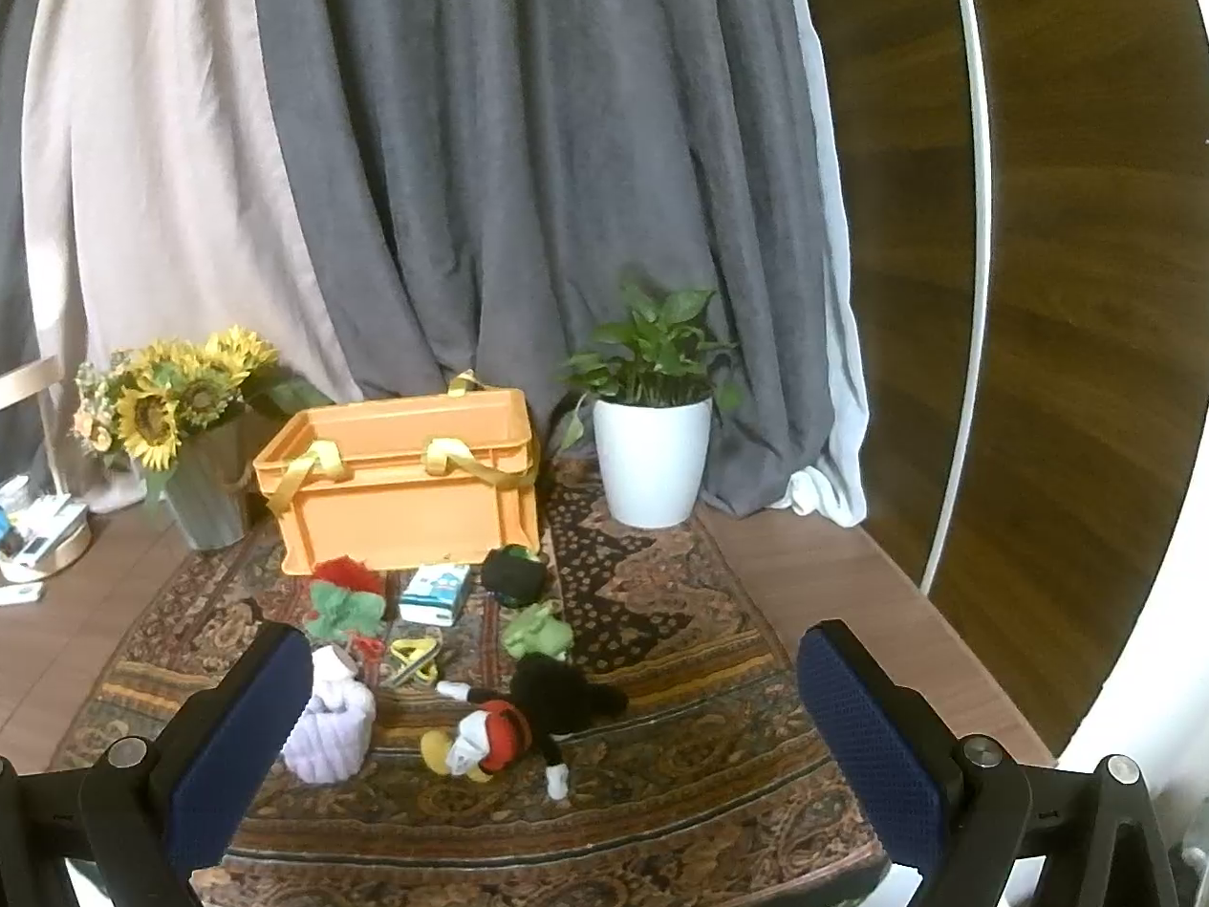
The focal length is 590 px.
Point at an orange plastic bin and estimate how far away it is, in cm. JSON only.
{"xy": [431, 479], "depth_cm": 58.1}
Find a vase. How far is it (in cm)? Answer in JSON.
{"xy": [208, 505], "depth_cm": 64.5}
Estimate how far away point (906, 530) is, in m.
0.553
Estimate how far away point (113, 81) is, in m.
0.527
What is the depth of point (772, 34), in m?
0.489
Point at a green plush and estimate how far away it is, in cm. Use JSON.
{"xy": [532, 630], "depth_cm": 47.5}
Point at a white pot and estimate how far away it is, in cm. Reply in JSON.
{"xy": [649, 448], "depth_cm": 63.6}
